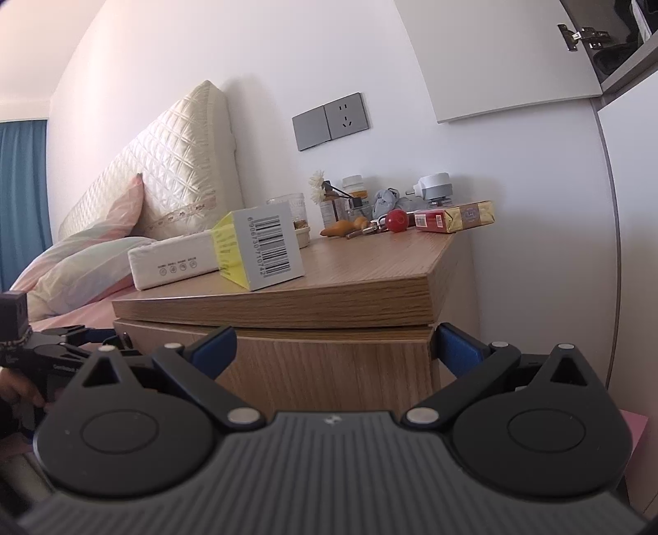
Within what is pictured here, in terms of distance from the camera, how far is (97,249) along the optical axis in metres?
0.475

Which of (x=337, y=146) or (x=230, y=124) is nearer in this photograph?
(x=337, y=146)

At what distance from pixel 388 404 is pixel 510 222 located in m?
0.491

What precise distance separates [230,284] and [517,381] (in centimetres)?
21.0

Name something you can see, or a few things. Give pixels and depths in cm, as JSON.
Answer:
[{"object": "red ball", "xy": [397, 219], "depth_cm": 36.7}, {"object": "white plug adapter", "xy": [433, 185], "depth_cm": 49.1}]

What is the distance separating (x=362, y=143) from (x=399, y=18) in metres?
0.295

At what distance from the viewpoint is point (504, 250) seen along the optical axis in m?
0.508

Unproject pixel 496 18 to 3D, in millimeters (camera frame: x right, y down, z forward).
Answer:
(305, -442, 382)

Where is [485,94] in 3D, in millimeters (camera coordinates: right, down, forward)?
(271, -286, 443)

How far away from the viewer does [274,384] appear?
17.3 cm

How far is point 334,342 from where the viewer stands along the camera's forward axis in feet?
0.471

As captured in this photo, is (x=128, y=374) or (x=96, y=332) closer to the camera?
(x=128, y=374)

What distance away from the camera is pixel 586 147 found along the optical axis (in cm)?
38.8

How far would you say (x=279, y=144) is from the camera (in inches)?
26.63

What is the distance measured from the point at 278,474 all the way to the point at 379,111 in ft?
2.033

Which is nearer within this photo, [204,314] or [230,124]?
[204,314]

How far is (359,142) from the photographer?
59.2 centimetres

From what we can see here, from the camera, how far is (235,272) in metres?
0.213
